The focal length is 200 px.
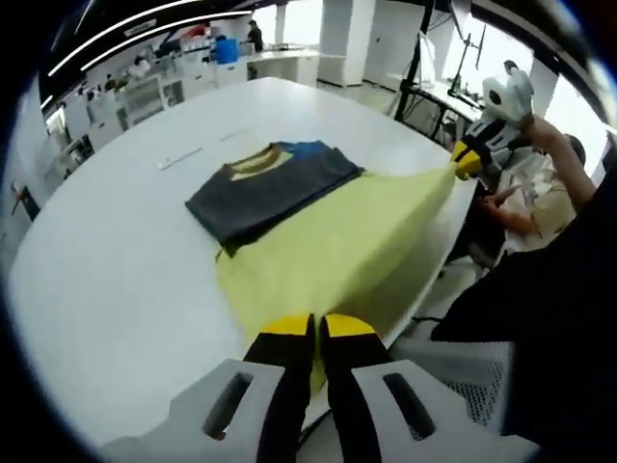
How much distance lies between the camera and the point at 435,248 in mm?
312

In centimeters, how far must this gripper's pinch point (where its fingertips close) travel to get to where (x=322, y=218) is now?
18.0

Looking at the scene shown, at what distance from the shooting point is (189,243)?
0.279 m

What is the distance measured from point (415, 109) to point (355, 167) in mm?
2254

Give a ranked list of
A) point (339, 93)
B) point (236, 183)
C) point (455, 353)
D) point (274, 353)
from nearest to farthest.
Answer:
point (274, 353)
point (455, 353)
point (236, 183)
point (339, 93)

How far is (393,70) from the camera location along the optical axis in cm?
328.9

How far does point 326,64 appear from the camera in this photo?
119.15 inches

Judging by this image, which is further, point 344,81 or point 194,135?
point 344,81

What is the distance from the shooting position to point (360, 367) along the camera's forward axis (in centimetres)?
6.0

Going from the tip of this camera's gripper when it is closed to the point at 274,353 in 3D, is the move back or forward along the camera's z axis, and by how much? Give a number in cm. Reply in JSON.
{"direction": "back", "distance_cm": 5.3}

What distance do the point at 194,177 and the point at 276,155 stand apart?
184mm

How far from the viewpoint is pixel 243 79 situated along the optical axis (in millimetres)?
1843

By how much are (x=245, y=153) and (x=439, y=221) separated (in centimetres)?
43.8

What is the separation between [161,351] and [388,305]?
0.320m

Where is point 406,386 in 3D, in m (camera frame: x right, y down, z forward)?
(0.029, 0.051, 0.047)

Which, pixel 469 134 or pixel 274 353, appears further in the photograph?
pixel 469 134

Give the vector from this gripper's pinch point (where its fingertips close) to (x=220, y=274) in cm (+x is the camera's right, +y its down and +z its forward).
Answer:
(-13.0, 1.3, 12.9)

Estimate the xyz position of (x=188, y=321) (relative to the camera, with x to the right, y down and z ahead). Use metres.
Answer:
(-0.170, 0.124, 0.211)

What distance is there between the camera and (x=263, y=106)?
61.3 centimetres

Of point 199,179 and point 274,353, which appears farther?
point 199,179

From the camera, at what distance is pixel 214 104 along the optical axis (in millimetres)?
641

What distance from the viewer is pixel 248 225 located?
283 millimetres

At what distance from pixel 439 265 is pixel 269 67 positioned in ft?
11.488

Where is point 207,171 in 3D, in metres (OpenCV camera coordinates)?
(-0.235, -0.122, 0.384)

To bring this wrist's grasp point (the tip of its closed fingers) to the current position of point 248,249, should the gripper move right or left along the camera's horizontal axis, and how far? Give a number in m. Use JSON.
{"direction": "left", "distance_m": 0.092}

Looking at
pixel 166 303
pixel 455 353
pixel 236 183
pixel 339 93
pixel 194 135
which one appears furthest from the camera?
pixel 339 93

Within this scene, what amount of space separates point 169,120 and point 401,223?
88.4 centimetres
